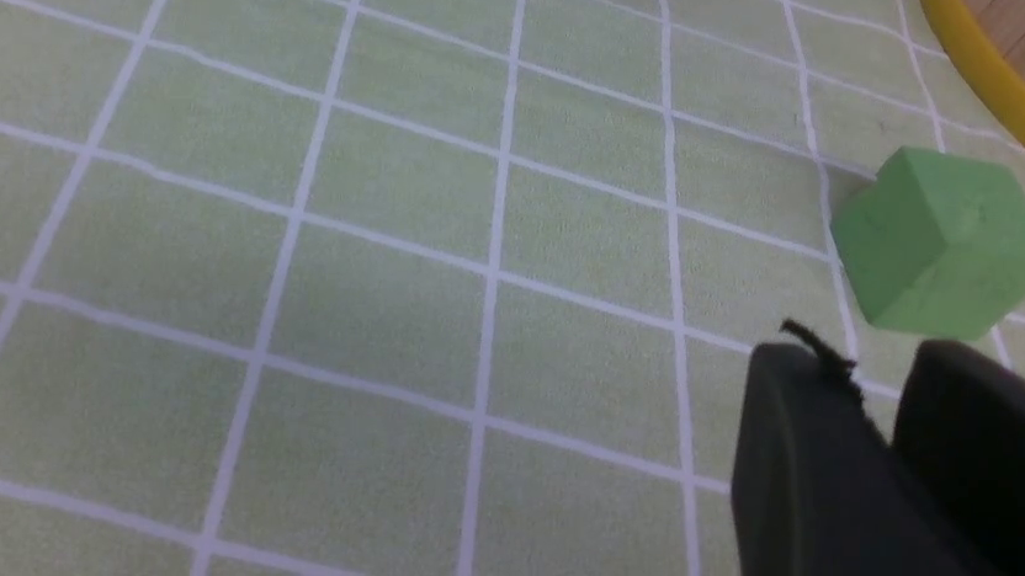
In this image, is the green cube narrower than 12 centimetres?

Yes.

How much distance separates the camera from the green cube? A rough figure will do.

Roughly 27 centimetres.

